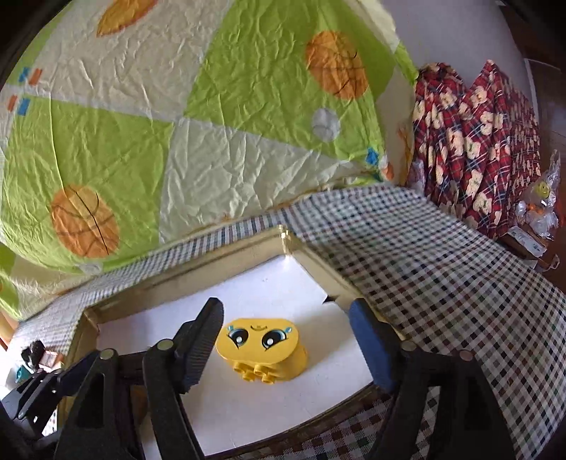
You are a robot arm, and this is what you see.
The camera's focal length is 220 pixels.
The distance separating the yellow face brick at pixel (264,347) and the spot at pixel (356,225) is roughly 0.235 m.
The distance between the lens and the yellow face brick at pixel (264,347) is 0.132 m.
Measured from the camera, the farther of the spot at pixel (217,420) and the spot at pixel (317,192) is the spot at pixel (317,192).
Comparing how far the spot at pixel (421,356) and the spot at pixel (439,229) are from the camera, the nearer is the spot at pixel (421,356).
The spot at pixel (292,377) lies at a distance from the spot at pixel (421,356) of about 0.101 m.
